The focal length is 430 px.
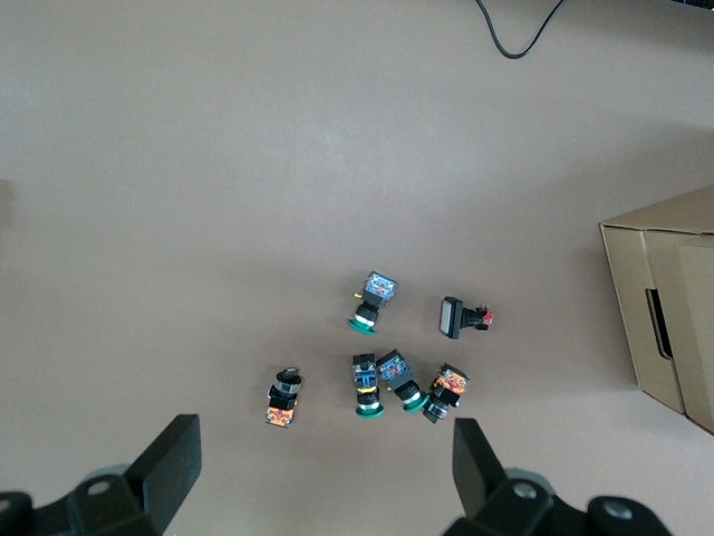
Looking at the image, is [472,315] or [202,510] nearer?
[472,315]

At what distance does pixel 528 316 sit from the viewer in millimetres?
582

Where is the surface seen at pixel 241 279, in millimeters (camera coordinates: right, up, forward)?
(-158, -13, 575)

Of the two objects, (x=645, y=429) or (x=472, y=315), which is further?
(x=645, y=429)

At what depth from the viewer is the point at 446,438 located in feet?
1.981

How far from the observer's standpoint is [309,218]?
56.4 cm

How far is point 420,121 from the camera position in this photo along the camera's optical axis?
1.801ft

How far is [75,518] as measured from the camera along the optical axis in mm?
96

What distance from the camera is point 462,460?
0.136 meters

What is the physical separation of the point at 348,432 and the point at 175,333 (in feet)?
0.900

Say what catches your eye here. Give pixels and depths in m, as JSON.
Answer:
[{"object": "cardboard box", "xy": [669, 313], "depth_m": 0.469}]

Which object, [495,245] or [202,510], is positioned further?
[202,510]

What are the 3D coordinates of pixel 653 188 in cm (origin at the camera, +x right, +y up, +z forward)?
(38.4, 10.7, 56.0)

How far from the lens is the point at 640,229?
482 millimetres

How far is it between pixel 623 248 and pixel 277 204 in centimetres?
43.6

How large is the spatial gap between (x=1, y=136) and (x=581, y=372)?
829 millimetres

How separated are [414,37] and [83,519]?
57.5cm

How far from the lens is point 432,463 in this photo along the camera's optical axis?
0.609m
